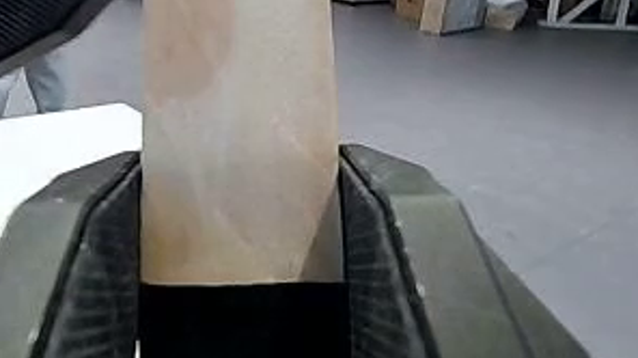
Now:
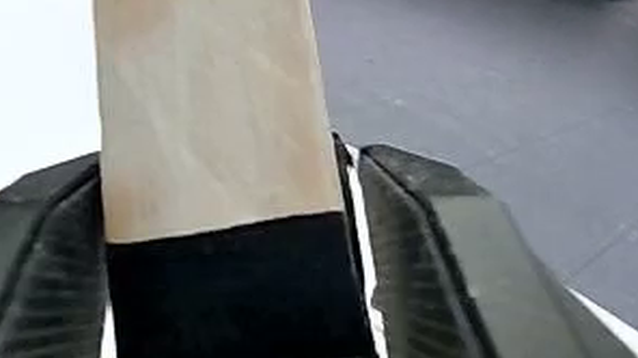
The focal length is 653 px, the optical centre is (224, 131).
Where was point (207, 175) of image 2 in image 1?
moved
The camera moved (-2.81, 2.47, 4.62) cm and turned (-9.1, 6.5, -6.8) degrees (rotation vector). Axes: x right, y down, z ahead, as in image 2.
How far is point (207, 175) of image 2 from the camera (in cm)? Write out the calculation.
Match in image 1: it moved, so can't triangulate
Estimated depth ≈ 9.3 cm
